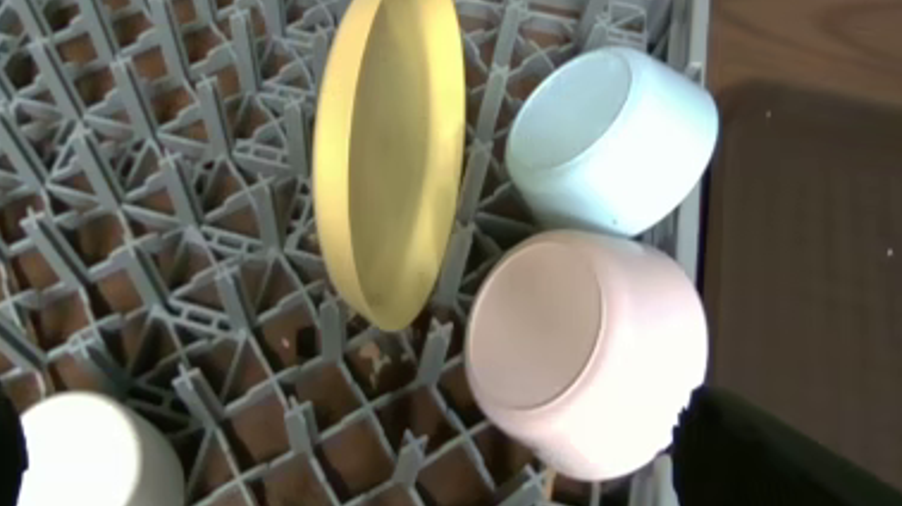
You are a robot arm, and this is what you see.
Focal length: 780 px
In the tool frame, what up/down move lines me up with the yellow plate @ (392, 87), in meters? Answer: down 0.078 m
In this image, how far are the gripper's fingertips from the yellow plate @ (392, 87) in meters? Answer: approximately 0.320 m
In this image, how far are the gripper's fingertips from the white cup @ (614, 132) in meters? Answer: approximately 0.323 m
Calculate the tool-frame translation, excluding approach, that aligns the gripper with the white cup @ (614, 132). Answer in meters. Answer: right 0.133 m / down 0.091 m
